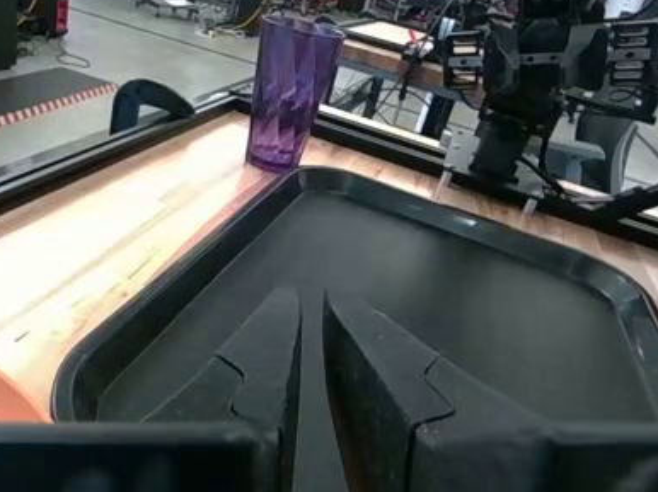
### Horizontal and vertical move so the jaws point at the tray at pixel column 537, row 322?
Roughly 0.211 m to the right and 0.179 m down.

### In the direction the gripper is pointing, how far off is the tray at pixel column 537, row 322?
Roughly 0.299 m.

